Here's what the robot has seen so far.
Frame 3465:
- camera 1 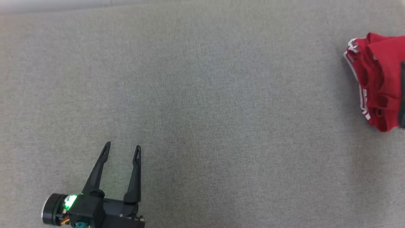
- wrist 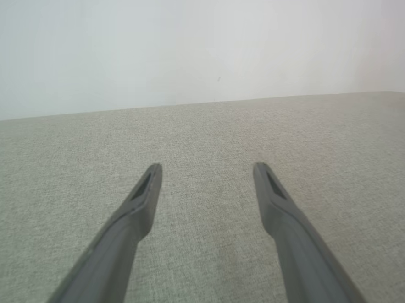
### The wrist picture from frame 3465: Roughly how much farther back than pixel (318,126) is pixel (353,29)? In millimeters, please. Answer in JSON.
{"estimate_mm": 282}

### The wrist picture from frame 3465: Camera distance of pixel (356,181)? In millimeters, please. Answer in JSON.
{"estimate_mm": 205}

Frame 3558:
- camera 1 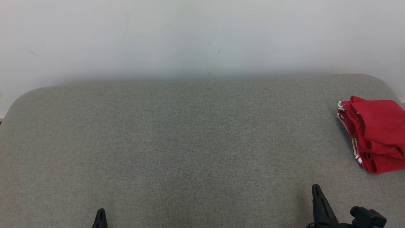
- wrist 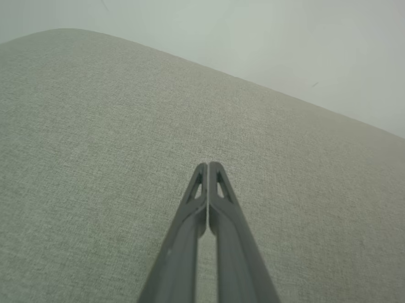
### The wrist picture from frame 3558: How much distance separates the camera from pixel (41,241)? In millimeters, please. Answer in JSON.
{"estimate_mm": 140}

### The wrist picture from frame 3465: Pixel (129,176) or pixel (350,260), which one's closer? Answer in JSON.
{"estimate": "pixel (350,260)"}

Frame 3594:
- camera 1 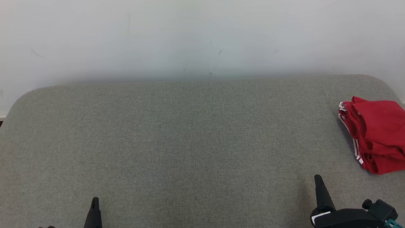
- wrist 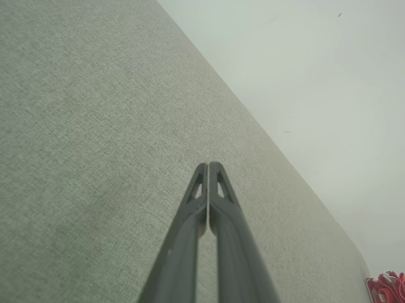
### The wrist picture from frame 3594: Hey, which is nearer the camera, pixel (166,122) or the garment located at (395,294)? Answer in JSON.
{"estimate": "pixel (166,122)"}

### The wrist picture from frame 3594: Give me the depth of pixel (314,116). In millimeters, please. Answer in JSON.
{"estimate_mm": 616}

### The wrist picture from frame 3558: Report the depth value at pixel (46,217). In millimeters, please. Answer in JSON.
{"estimate_mm": 151}

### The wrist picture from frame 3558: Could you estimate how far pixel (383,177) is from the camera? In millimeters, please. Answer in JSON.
{"estimate_mm": 290}

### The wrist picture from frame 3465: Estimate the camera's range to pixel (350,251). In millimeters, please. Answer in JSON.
{"estimate_mm": 148}

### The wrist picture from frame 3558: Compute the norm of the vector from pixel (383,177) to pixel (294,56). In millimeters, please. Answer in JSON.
{"estimate_mm": 404}

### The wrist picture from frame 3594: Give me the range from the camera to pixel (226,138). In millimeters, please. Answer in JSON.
{"estimate_mm": 302}

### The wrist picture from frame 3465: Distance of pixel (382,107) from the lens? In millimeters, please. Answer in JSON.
{"estimate_mm": 377}

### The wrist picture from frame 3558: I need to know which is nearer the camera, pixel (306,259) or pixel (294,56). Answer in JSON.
{"estimate": "pixel (306,259)"}

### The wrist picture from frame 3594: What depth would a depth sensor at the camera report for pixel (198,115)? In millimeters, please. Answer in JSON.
{"estimate_mm": 278}

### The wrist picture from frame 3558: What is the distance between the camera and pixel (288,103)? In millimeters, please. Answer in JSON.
{"estimate_mm": 396}

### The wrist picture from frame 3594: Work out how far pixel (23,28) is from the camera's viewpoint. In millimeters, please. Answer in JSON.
{"estimate_mm": 166}

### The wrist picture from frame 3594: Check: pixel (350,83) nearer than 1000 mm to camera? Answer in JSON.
{"estimate": true}

